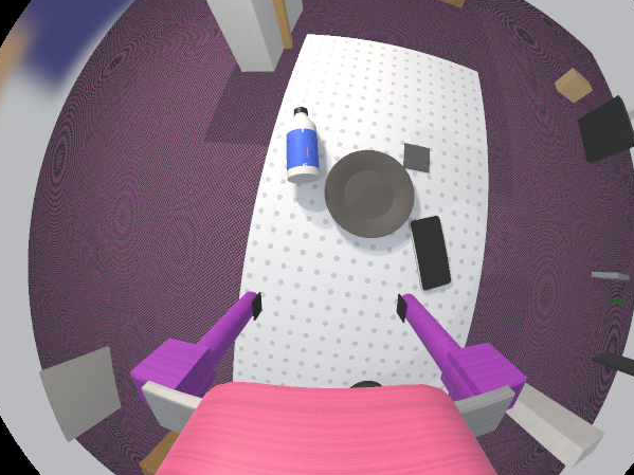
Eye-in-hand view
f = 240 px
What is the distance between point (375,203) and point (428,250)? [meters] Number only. 0.145
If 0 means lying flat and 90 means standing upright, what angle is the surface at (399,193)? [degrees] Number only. 25
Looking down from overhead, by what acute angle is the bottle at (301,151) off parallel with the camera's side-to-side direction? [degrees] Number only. 86
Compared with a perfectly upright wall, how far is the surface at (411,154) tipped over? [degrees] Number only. 90
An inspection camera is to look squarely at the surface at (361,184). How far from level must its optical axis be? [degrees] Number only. 90
